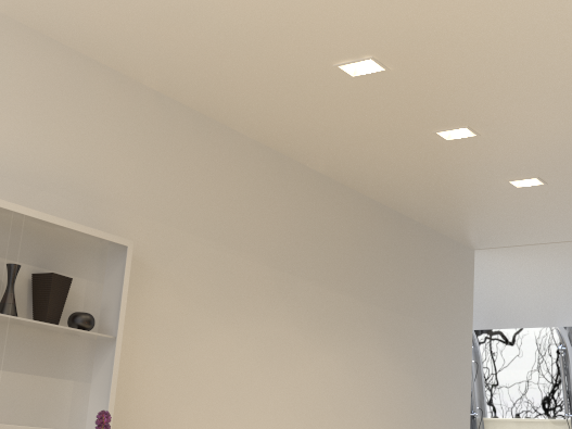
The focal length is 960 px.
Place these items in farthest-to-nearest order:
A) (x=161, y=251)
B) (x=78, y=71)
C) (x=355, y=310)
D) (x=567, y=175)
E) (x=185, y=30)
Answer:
(x=355, y=310) → (x=567, y=175) → (x=161, y=251) → (x=78, y=71) → (x=185, y=30)

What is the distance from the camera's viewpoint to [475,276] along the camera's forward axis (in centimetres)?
888

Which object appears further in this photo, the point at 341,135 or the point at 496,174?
the point at 496,174

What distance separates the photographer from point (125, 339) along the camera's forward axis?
15.5 feet

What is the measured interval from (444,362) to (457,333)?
12.6 inches

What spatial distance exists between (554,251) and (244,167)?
329 centimetres

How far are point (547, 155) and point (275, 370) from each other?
203 cm

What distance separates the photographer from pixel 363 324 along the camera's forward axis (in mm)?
6421

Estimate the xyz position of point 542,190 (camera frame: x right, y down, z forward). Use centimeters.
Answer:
(167, -16, 618)

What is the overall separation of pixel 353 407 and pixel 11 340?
2.82 m

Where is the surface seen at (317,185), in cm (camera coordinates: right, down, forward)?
(20, -19, 615)

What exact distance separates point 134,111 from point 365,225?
2177mm

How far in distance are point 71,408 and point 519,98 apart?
258cm

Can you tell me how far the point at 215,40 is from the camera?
4419 millimetres

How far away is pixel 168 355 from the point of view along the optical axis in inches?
194

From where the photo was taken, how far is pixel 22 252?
13.4 feet

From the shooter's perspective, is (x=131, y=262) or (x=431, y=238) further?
(x=431, y=238)

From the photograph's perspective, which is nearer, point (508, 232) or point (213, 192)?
point (213, 192)

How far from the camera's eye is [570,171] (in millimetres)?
5762

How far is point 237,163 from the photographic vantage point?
18.2ft

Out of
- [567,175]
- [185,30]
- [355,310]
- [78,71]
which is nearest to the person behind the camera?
[185,30]

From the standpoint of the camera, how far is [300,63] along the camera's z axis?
180 inches

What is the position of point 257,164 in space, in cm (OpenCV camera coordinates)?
(-16, -29, 568)
